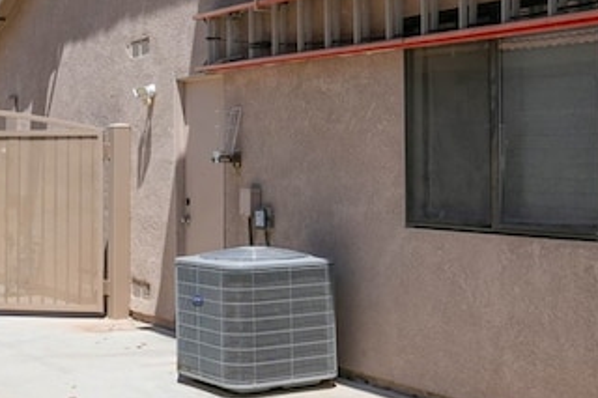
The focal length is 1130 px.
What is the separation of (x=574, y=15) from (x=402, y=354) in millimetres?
2802

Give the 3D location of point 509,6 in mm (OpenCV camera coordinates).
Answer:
(1318, -1214, 7297)

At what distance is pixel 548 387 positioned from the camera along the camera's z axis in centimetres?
705

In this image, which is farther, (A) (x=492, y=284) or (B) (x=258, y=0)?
(B) (x=258, y=0)

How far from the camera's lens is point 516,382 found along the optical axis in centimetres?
729

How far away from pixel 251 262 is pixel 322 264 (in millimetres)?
568

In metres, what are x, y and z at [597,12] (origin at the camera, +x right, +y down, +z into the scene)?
(1.68, -1.06, 6.62)

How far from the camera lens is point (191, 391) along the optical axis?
27.4 ft

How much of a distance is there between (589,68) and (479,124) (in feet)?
3.19

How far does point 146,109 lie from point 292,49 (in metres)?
3.13

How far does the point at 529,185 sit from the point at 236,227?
3.67m

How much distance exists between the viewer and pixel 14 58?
52.2 ft

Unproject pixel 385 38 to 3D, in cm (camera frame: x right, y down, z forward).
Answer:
(62, -117, 830)

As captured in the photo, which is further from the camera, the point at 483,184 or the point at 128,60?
the point at 128,60

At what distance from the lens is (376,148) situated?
8.47 meters

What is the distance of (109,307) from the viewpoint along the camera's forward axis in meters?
12.3

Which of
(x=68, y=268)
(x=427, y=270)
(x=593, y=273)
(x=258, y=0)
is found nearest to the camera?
(x=593, y=273)

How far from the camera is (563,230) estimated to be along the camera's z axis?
22.9 ft

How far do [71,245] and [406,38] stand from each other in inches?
220

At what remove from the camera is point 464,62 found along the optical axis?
306 inches

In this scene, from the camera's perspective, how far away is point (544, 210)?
717cm

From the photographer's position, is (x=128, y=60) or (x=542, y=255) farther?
(x=128, y=60)

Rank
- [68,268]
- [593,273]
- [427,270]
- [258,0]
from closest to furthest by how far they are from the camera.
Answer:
[593,273] < [427,270] < [258,0] < [68,268]
